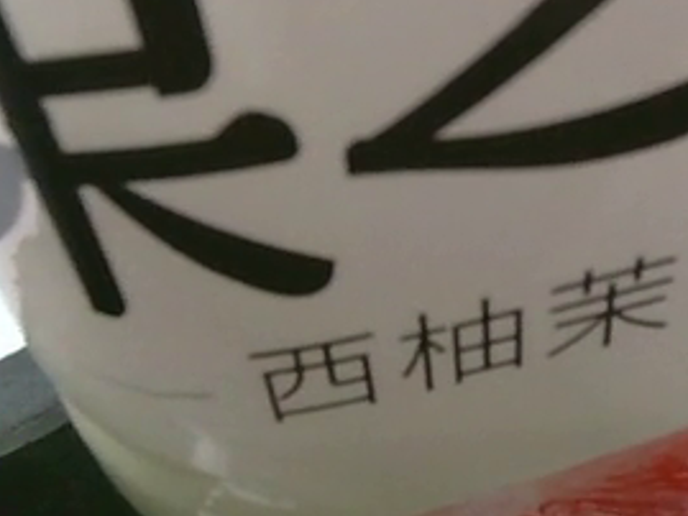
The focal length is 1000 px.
the spot at pixel x=607, y=407 distance to camera:
3 in
Euclidean distance the spot at pixel x=607, y=407 to the spot at pixel x=251, y=348:
1 in
lens-to-spot at pixel x=379, y=24 distance:
2 in
depth reading for the spot at pixel x=280, y=496:
3 in
3D distance between the spot at pixel x=571, y=149 and the spot at pixel x=295, y=399:
1 in
lens-to-spot at pixel x=295, y=399 distance:
3 in
